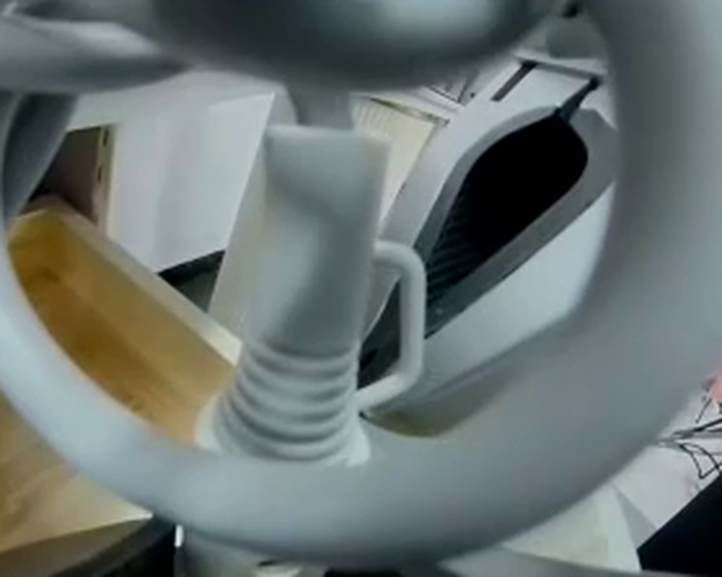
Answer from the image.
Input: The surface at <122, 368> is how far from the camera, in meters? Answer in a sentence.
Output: From where the picture was taken, the surface at <122, 368> is about 0.203 m away.
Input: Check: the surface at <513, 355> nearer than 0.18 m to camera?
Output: Yes.
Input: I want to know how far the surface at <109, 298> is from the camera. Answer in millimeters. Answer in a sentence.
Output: From the lens, the surface at <109, 298> is about 188 mm away.
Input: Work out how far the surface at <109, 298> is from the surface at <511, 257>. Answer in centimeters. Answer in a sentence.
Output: The real-world distance between the surface at <109, 298> and the surface at <511, 257> is approximately 19.9 cm.
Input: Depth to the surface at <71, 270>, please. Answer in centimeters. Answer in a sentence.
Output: The surface at <71, 270> appears at a camera distance of 19.3 cm.
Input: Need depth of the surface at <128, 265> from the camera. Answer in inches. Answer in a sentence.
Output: The z-distance from the camera to the surface at <128, 265> is 7.1 in.
